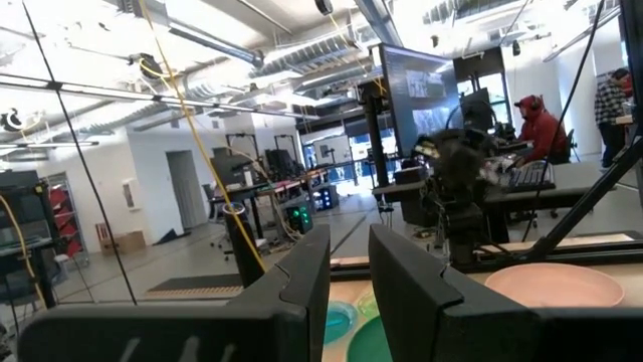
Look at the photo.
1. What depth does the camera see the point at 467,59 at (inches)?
About 218.7in from the camera.
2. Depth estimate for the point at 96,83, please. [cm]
438.7cm.
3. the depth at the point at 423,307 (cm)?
Maybe 6.7cm.
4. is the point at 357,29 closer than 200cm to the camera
no
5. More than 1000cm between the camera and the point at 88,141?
no
